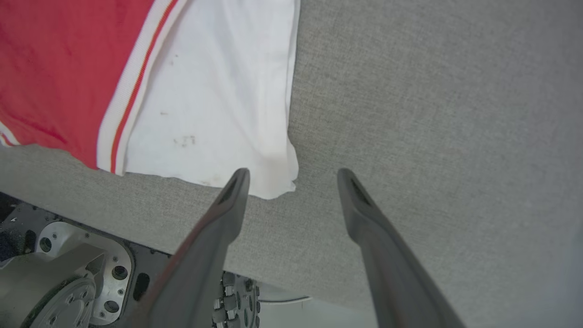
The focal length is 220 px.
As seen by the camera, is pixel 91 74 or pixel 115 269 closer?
pixel 91 74

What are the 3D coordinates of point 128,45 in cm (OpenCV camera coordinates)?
(-10.1, -7.2, 13.3)

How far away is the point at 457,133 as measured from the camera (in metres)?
0.150

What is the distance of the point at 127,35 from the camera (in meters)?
0.132

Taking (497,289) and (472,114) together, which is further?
(497,289)

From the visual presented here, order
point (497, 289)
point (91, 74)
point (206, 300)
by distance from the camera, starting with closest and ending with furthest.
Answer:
point (206, 300), point (91, 74), point (497, 289)

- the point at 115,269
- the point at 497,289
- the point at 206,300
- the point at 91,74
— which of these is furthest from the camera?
the point at 115,269

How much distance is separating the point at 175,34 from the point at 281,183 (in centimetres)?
11.4

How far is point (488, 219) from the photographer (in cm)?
16.2

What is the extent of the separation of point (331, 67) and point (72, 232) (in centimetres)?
49.7

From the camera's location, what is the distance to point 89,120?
0.465 ft

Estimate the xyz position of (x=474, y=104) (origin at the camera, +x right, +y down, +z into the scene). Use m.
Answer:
(0.126, -0.039, 0.148)

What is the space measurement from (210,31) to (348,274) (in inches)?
7.68

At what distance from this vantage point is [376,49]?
0.463 feet

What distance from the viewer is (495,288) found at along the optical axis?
0.174 metres

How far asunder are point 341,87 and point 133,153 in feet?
0.478

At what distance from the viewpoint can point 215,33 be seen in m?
0.132

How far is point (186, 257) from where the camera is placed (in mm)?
63

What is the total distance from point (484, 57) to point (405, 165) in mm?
90

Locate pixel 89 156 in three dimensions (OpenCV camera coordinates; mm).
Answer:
(-137, -4, 146)

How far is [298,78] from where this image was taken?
0.464ft

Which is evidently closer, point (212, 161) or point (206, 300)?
point (206, 300)

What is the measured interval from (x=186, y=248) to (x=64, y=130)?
154 millimetres
